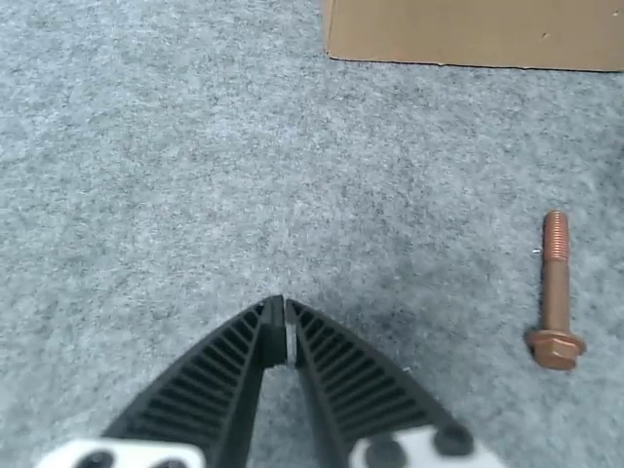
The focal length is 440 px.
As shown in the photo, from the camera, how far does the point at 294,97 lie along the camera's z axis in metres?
0.24

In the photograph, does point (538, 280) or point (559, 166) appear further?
point (559, 166)

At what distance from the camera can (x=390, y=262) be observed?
195mm

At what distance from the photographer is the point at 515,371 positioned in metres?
0.18

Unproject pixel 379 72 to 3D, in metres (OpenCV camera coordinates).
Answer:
(0.039, -0.091, 0.251)

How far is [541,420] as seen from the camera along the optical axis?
0.553ft

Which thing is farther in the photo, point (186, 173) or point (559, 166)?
point (559, 166)

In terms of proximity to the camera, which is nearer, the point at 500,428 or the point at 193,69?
the point at 500,428

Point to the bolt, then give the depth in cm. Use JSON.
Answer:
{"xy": [557, 293], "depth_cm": 18.3}

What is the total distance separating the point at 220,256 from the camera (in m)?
0.19

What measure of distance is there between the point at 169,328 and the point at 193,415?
0.306ft

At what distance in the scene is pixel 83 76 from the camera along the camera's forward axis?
0.23 metres

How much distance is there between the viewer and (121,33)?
249 millimetres

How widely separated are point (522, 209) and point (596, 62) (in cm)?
11.8

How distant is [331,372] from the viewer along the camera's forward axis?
0.10 metres

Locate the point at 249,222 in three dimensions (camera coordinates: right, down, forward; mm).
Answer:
(-28, -5, 198)

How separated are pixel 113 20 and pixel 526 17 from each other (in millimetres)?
227

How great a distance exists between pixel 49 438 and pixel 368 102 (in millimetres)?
206
